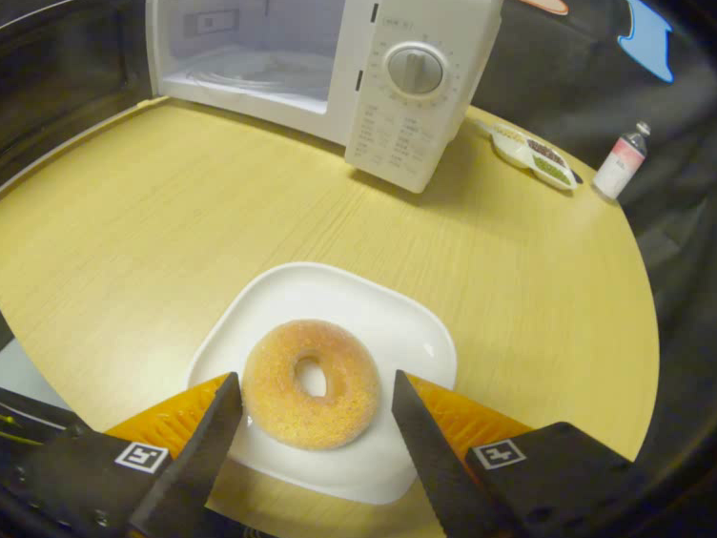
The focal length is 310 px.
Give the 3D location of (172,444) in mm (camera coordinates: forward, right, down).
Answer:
(74, -60, 69)

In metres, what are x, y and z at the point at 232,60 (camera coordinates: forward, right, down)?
(0.333, -0.179, -0.358)

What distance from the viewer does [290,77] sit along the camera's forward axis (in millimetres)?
330

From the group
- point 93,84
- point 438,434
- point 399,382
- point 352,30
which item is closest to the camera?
point 438,434

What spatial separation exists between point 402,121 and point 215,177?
0.594 ft

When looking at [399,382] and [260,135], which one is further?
[260,135]

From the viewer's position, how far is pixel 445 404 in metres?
0.119

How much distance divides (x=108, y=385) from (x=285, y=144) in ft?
1.029

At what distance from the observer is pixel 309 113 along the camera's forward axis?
0.276 m

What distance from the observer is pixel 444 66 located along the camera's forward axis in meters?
0.165

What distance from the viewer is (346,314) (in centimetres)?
19.3

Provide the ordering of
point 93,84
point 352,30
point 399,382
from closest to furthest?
point 399,382, point 352,30, point 93,84

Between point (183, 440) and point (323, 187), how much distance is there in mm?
255

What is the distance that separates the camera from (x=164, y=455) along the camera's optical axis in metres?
0.062

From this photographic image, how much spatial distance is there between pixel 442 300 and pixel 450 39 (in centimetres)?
21.5

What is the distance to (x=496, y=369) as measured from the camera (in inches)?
7.72

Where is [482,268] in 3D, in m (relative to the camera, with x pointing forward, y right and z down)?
(0.254, 0.109, 0.001)

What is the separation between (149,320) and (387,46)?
27.4 cm

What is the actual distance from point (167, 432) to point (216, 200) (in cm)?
21.7

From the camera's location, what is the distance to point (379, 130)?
230mm

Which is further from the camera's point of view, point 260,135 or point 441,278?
point 260,135

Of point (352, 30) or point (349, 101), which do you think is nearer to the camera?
point (352, 30)

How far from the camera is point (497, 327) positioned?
219 mm
